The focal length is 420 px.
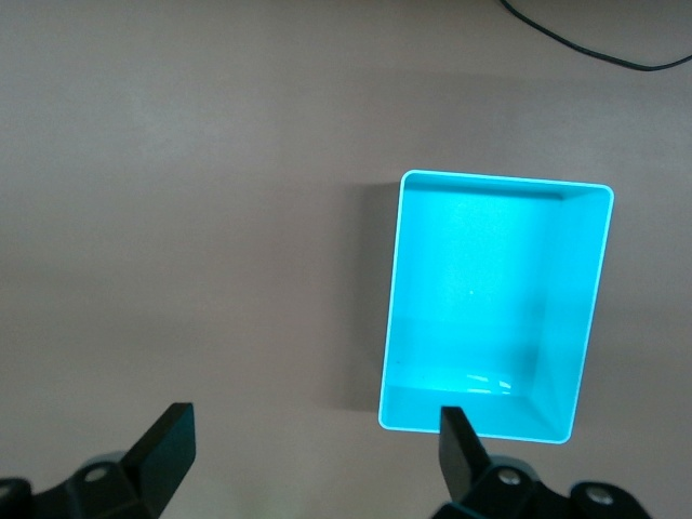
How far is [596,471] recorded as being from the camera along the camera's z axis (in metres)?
0.59

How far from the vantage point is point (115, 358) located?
0.60 meters

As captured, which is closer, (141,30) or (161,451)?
(161,451)

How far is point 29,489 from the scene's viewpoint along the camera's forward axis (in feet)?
0.35

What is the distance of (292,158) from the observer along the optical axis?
54.3cm

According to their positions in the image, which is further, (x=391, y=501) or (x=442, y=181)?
(x=391, y=501)

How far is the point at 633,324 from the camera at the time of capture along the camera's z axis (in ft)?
1.83

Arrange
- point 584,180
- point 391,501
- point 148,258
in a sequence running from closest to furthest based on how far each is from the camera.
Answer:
point 584,180 → point 148,258 → point 391,501

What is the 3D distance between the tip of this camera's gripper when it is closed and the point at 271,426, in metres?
0.49

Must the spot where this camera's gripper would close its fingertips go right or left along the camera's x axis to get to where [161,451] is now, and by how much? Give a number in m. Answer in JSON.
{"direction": "left", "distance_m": 0.045}

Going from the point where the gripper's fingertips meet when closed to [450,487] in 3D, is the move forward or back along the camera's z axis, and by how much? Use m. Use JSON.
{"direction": "back", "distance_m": 0.033}

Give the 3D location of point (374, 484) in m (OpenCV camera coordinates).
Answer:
(0.038, 0.329, 0.612)

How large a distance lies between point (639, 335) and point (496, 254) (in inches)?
8.85

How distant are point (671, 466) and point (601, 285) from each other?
0.936 feet

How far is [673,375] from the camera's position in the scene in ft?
1.85

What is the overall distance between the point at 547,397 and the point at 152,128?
62.5 centimetres

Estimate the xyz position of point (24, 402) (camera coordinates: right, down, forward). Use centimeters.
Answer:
(-48.1, 21.0, 61.4)

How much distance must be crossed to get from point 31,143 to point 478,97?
58.8 cm

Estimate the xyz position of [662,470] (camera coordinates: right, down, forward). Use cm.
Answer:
(44.3, 29.7, 58.7)

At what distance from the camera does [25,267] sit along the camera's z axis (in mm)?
581

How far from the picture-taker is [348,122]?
1.748ft

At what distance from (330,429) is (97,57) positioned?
58.9cm

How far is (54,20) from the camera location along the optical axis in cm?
52.7

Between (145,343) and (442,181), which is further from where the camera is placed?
(145,343)

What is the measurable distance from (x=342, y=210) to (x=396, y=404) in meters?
0.27

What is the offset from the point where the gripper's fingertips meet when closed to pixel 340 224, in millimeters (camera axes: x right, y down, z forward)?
(-1, -108, 390)

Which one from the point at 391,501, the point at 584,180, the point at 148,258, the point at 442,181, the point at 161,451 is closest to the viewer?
the point at 161,451
